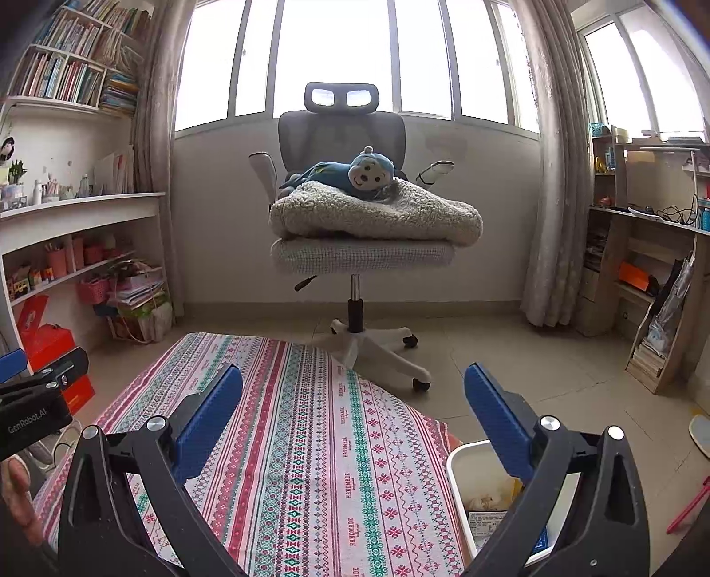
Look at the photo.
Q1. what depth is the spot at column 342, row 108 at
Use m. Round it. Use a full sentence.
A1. Relative to the camera, the spot at column 342, row 108 sits at a depth of 0.96 m.

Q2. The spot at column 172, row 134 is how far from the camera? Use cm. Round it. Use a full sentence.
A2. The camera is separated from the spot at column 172, row 134 by 107 cm.

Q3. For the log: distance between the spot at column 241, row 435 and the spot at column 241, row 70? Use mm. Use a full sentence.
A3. The vector from the spot at column 241, row 435 to the spot at column 241, row 70 has a length of 1695 mm.

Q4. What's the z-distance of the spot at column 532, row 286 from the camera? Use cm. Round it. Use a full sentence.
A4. Seen from the camera, the spot at column 532, row 286 lies at a depth of 123 cm.

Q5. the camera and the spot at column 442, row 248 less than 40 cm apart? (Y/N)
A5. N.

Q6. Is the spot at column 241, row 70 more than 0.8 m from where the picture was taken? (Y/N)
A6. Y.

